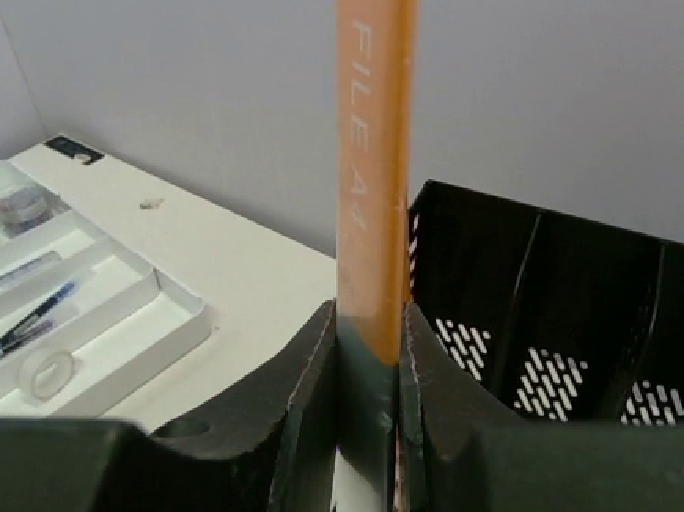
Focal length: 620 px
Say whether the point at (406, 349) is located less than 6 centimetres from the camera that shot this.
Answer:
no
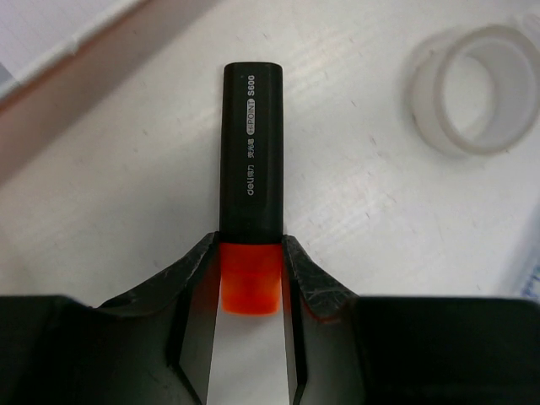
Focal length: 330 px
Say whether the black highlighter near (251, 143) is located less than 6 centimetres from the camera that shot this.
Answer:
no
